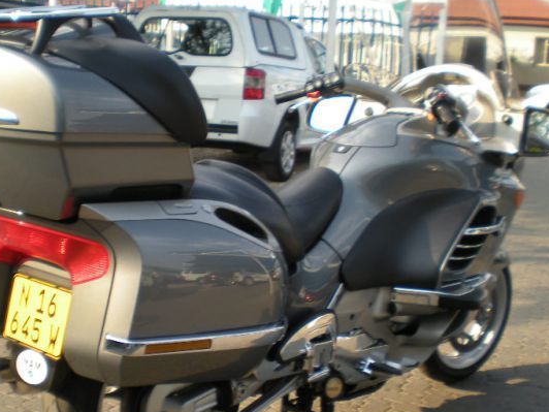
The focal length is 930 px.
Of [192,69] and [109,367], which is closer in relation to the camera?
[109,367]

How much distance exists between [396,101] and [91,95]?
6.07 feet

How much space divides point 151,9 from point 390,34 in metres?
3.08

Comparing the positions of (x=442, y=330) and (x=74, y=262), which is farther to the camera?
(x=442, y=330)

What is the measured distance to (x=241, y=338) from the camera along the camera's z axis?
3012 millimetres

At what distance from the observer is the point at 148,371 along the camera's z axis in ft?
9.17

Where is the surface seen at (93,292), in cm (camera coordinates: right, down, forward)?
(-54, 26, 276)

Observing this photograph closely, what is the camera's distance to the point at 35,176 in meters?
2.68

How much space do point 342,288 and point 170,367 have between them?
102 centimetres

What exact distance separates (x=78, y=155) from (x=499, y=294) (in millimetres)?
2912

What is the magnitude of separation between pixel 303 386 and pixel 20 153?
1538 mm

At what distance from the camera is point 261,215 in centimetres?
322

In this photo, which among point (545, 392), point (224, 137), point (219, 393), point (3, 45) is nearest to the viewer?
point (3, 45)

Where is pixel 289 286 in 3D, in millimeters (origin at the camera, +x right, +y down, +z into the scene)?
(55, 295, 3407)

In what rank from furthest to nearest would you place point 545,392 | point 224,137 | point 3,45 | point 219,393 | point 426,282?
point 224,137 → point 545,392 → point 426,282 → point 219,393 → point 3,45

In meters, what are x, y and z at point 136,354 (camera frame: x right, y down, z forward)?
(-0.41, 0.44, 2.72)

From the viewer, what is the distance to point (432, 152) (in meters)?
4.02

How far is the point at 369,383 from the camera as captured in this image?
12.4 ft

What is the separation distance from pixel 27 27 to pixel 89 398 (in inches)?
46.9

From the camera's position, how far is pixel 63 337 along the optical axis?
9.25ft

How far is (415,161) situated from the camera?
3.95 m

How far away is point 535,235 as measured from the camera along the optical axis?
8828mm
